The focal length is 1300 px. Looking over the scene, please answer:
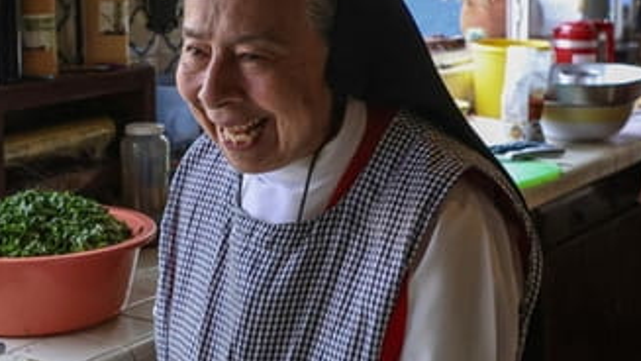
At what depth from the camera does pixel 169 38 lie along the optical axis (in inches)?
120

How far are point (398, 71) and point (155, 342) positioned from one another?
2.02 ft

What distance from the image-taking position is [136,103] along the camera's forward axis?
9.23 ft

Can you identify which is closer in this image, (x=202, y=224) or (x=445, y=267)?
(x=445, y=267)

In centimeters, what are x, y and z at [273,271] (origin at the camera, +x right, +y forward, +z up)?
(-6, 161, -11)

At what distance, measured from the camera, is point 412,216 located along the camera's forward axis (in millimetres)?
1509

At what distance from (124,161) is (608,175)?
1488 millimetres

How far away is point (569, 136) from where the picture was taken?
12.1 ft

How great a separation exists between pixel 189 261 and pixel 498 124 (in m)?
2.33

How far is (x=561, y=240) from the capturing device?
3.35 m

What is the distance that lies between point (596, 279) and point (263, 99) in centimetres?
224

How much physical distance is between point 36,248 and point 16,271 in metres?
0.06

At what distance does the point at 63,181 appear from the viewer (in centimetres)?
264

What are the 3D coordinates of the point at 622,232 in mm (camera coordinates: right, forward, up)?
(854, 3753, -146)

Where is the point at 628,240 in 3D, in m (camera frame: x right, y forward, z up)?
(0.89, 3.82, -0.17)

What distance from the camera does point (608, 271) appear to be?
145 inches

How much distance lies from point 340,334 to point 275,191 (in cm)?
21

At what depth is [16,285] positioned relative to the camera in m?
2.02

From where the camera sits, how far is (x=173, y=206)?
6.01 feet
